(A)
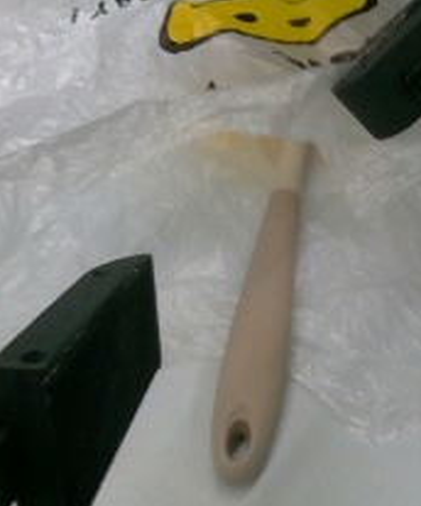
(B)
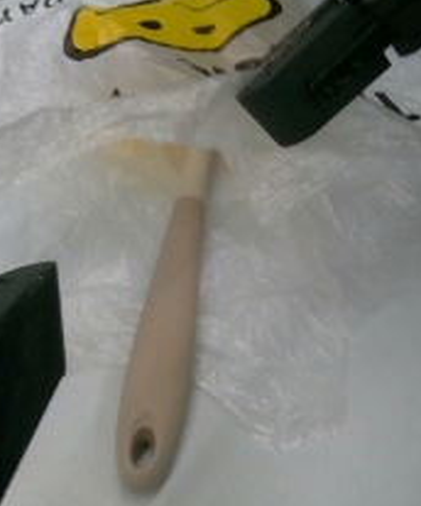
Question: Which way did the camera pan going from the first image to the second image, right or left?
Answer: right

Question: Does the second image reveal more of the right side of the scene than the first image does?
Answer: yes

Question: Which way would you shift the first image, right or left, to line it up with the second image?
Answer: left

